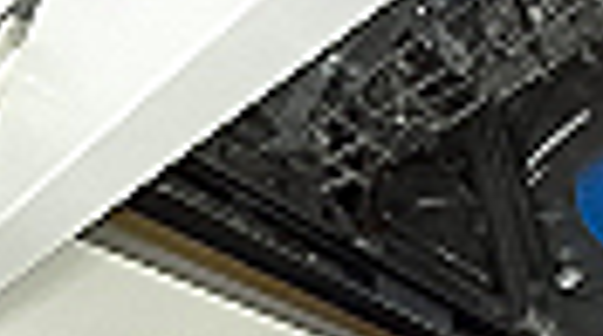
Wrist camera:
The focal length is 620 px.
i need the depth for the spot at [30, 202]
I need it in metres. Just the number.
0.315
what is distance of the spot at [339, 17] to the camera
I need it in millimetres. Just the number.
217
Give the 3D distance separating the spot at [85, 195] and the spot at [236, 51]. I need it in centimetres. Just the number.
12.4
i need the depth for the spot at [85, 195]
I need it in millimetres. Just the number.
309
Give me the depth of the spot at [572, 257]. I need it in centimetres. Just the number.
68.7
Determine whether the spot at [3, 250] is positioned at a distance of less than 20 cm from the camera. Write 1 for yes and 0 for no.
0
